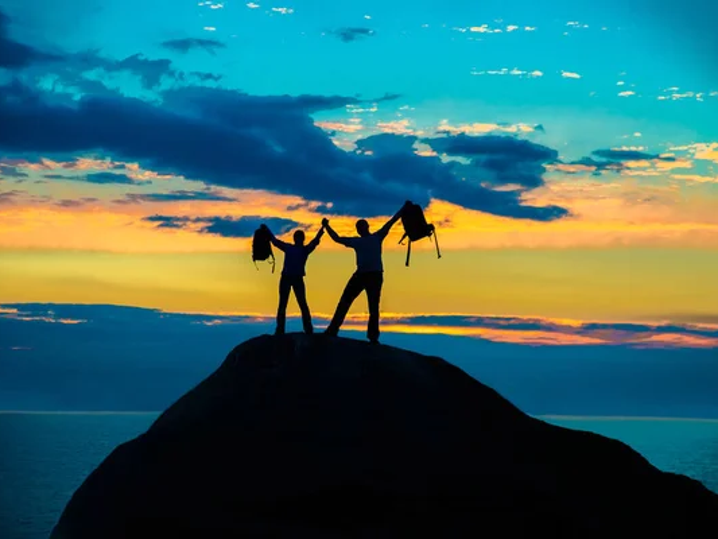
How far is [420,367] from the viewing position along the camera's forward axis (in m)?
17.5

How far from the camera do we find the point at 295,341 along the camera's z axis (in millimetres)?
17451

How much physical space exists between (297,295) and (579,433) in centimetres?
547

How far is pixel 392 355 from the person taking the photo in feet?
57.3

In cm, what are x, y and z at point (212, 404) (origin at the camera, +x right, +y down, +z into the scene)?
(-228, 210, 1665)

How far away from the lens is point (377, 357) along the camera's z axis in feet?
56.2

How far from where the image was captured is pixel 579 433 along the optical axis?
1859 cm

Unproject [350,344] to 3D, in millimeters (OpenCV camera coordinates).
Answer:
(-132, 1217, 17437)

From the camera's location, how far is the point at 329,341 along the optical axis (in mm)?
17452

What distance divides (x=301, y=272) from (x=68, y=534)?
232 inches

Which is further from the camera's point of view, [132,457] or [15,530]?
[15,530]

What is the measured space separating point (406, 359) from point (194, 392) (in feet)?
11.6

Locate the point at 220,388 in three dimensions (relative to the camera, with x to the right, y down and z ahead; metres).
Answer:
(-2.21, 1.90, 17.07)

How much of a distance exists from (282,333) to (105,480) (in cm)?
390

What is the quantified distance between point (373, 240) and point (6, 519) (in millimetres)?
63580

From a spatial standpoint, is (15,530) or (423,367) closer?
(423,367)

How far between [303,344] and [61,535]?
15.4 feet

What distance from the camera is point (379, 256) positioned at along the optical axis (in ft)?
60.0

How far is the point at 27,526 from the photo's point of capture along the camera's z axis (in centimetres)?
6952

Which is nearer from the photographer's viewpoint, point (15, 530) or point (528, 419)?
point (528, 419)

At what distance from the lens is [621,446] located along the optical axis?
1846 cm
